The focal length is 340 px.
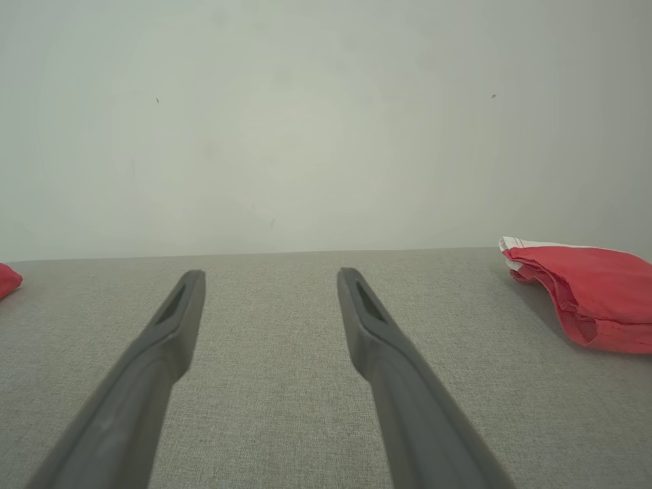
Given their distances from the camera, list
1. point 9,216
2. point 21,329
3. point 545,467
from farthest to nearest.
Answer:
point 9,216 > point 21,329 > point 545,467

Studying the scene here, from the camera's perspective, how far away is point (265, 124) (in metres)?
0.597

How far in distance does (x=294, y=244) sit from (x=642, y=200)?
24.42 inches

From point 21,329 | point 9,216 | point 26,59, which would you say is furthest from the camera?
point 9,216

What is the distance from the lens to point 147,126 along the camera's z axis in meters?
0.600

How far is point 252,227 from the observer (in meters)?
0.663

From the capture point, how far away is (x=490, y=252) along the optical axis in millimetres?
485

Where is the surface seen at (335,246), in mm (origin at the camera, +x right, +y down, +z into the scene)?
(18, 2, 670)

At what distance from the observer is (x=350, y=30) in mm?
549

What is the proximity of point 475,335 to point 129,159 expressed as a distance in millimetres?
658

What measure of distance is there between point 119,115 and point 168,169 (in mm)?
129

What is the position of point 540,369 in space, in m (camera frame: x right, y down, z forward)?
(0.172, 0.100, 0.275)

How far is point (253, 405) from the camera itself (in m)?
0.238

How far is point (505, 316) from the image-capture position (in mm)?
339

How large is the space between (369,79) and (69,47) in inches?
21.22

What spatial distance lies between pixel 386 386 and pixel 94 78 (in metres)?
0.747

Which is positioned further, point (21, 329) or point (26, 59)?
point (26, 59)

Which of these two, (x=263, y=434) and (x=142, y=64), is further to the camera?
(x=142, y=64)

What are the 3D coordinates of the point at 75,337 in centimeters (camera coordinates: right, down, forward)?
(-25.8, 9.5, 30.3)

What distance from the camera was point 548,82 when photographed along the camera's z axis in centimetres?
57.0

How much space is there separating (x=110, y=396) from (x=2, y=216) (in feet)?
3.085

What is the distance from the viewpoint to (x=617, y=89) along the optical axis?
0.570 metres

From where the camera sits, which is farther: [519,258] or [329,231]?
[329,231]
